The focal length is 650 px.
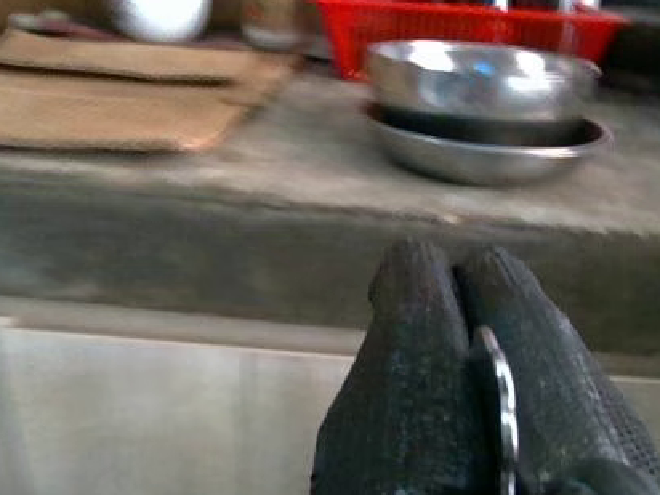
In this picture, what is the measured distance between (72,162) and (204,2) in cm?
46.0

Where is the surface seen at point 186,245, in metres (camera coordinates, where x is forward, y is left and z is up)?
(0.361, 0.077, 0.001)

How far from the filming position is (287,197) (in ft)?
1.140

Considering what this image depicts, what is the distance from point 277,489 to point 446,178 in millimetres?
227

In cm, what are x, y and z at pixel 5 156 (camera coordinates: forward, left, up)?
(38.3, 18.2, 5.2)

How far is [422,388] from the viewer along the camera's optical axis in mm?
63

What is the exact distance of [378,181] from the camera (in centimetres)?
37.5

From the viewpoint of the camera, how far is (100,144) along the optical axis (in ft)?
1.245

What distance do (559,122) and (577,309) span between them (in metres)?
0.110

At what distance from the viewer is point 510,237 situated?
333mm

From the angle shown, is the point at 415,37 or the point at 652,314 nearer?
the point at 652,314

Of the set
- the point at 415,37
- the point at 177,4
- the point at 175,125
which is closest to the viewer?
the point at 175,125

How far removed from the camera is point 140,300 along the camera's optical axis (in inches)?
15.06

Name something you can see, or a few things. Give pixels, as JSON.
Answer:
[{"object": "thin metal spoon", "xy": [500, 420]}]

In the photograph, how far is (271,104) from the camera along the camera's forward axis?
544mm

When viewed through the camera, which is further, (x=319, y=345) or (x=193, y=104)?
(x=193, y=104)

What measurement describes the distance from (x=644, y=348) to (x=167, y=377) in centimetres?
27.7

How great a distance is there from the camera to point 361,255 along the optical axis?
1.144 feet
